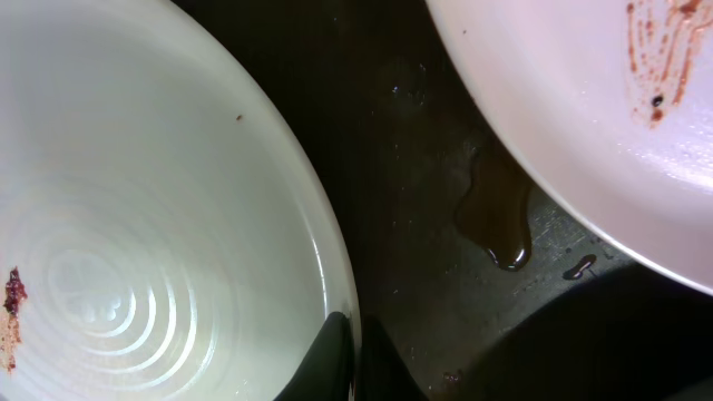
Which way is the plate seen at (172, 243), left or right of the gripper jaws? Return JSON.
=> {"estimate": "left"}
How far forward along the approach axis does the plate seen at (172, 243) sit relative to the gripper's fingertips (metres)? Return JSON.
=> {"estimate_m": 0.023}
